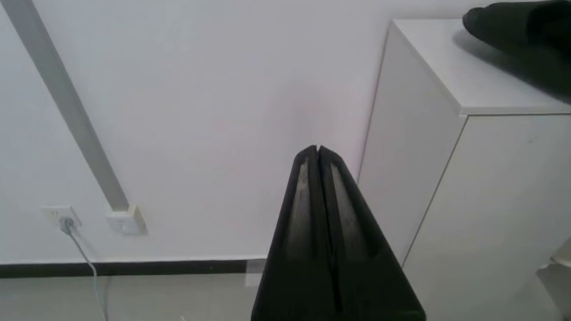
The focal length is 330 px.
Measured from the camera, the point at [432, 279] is 481 millimeters away.
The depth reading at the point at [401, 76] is 439 millimeters.
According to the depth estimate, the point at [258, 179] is 683 millimeters from the camera.
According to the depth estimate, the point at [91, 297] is 860 millimeters from the camera.
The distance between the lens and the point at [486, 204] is 368 millimeters.
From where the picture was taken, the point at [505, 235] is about 416 millimeters away.
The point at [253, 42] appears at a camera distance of 500 millimeters.
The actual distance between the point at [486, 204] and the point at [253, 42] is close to 380 millimeters.
